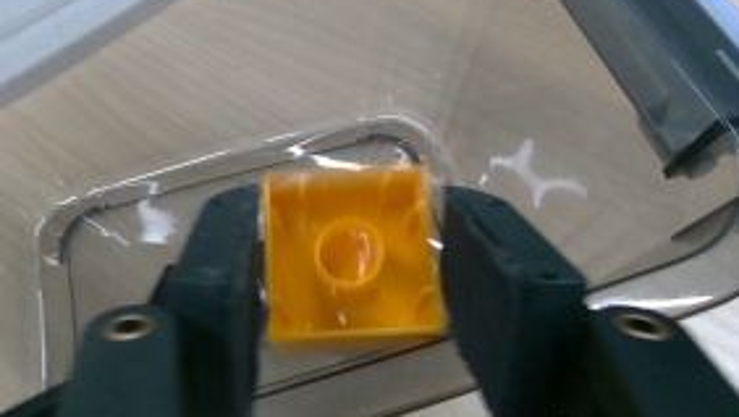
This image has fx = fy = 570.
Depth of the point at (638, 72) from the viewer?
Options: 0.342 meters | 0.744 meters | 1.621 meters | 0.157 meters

0.157 meters

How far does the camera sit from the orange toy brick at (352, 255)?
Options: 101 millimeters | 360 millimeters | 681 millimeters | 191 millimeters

101 millimeters

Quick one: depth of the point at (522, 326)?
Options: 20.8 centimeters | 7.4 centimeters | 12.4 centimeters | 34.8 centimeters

7.4 centimeters

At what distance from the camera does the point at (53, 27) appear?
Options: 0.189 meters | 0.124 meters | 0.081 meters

0.189 meters

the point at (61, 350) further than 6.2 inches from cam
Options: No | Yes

Yes

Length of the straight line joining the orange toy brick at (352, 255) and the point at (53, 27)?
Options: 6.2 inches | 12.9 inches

6.2 inches

